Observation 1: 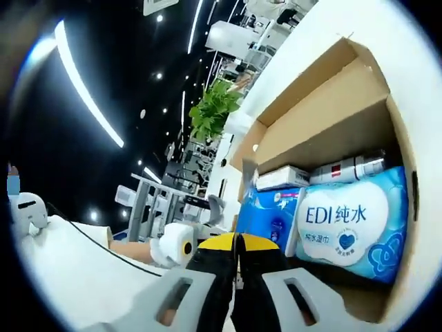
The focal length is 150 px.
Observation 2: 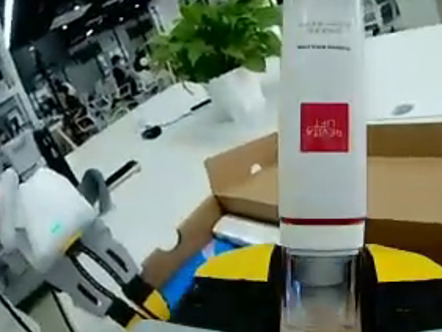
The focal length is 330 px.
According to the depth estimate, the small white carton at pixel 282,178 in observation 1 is 0.21 m from the camera.
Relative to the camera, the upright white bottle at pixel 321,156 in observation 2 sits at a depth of 0.10 m.
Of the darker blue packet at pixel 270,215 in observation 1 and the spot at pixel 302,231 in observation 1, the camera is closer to the spot at pixel 302,231 in observation 1.
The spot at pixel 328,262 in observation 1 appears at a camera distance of 0.09 m.
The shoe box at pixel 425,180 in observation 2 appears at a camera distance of 0.26 m.
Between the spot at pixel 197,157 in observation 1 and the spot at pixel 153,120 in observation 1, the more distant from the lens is the spot at pixel 197,157 in observation 1.
